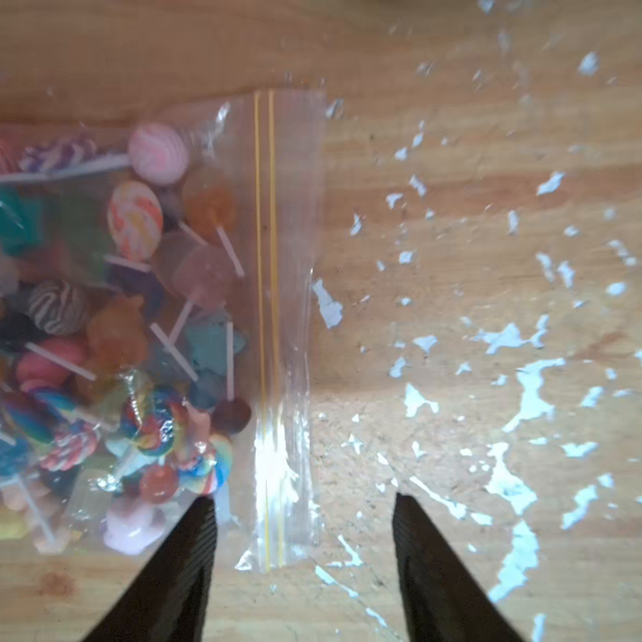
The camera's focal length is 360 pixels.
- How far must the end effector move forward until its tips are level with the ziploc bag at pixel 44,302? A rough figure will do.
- approx. 7 centimetres
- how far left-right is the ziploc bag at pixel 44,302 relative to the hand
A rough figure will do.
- left: 11 centimetres
